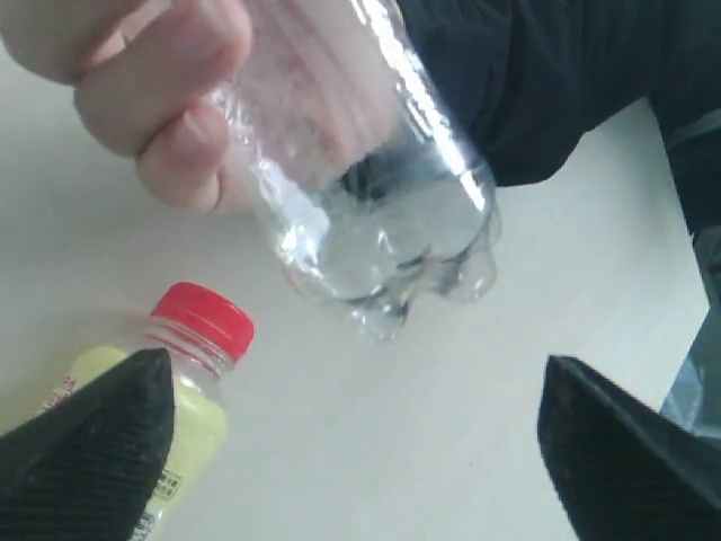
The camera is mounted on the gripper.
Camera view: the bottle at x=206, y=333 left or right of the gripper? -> Left
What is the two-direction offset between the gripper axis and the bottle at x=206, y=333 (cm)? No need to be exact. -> Left: 6 cm / down: 4 cm
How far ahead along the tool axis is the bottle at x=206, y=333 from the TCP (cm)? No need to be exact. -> 9 cm
